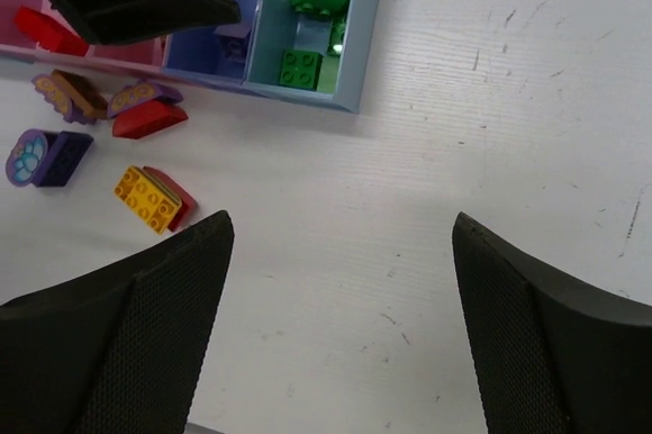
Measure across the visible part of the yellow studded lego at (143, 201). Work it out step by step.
True size ~ 3.2 cm
Edge pixels: (136, 212), (157, 184)
Size in pixels = sqrt((157 - 136)**2 + (212 - 184)**2) = 35 px
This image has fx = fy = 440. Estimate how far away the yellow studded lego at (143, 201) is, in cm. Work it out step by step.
Distance from the camera = focal length * true size / size in pixels = 440 * 3.2 / 35 = 40.2 cm
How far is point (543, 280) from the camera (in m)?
0.090
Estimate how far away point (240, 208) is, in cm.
41.5
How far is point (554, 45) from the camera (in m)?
0.353
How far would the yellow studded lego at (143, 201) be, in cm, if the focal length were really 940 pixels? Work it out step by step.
Distance from the camera = focal length * true size / size in pixels = 940 * 3.2 / 35 = 85.9 cm
